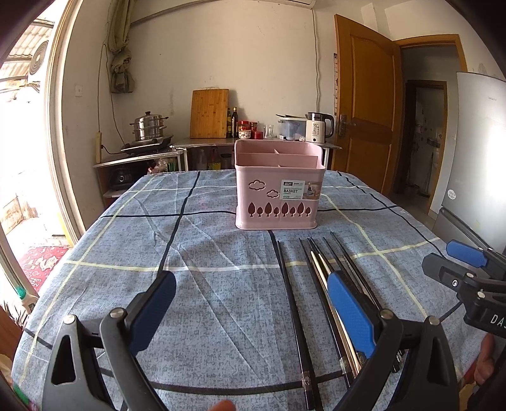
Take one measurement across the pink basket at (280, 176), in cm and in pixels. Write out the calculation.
Physical span ≈ 13.6 cm
Edges: (236, 185), (321, 184)
Apparent span = √((321 − 236)² + (185 − 184)²) = 85 px
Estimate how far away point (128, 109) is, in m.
1.293
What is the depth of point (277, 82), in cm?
137.7
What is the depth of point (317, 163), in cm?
32.3
